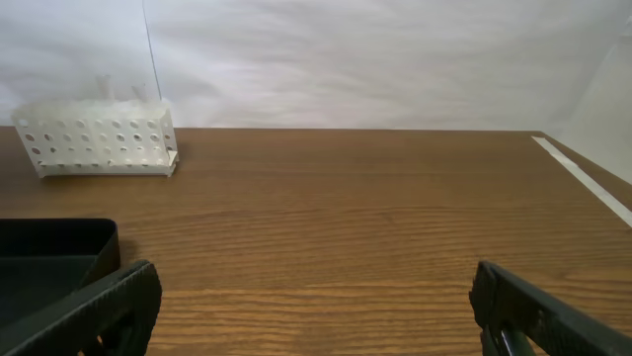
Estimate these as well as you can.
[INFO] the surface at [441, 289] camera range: 12.6 inches
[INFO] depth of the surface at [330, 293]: 12.2 inches
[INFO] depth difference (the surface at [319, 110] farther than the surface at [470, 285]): 11.6 inches
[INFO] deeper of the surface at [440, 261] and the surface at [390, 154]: the surface at [390, 154]
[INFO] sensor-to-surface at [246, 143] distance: 22.4 inches
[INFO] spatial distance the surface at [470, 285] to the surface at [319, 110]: 16.2 inches
